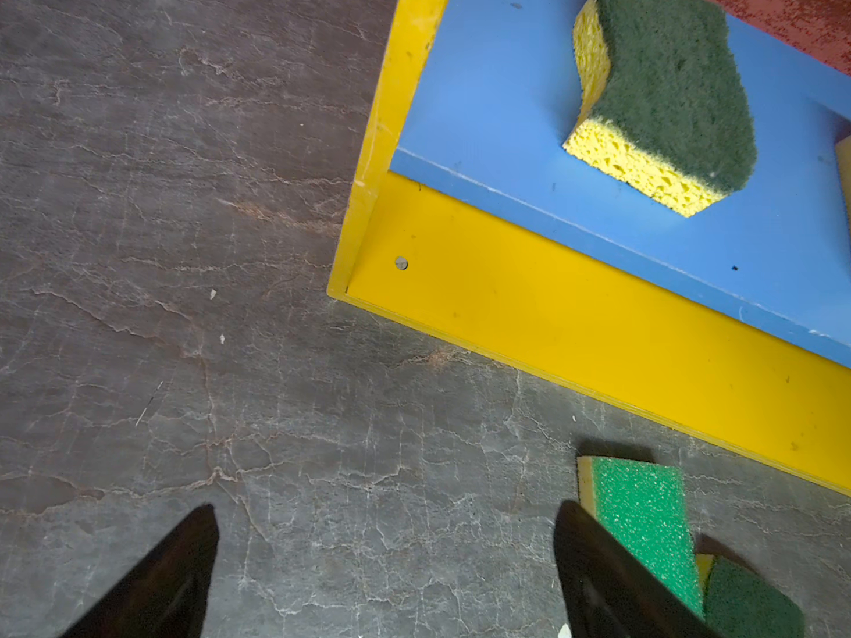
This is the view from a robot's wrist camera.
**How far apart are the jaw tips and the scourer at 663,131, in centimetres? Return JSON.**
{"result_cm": 16.5}

